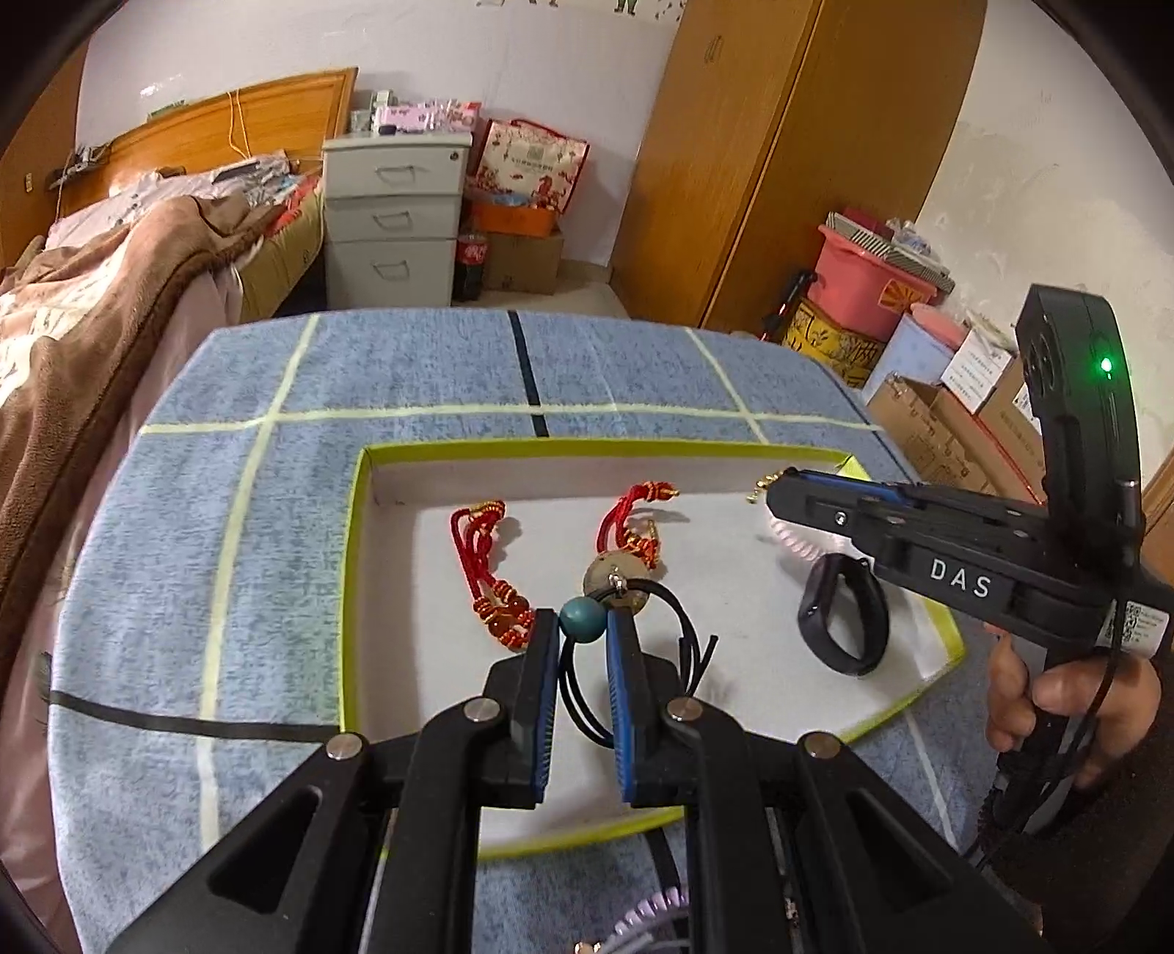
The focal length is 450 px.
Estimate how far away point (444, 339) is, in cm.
28.4
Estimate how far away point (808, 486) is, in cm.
16.4
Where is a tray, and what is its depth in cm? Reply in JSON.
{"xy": [413, 647], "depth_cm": 15.1}
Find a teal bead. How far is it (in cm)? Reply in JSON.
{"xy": [580, 617], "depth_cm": 11.2}
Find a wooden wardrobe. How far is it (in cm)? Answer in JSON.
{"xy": [735, 203], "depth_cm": 82.1}
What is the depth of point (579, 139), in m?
1.215
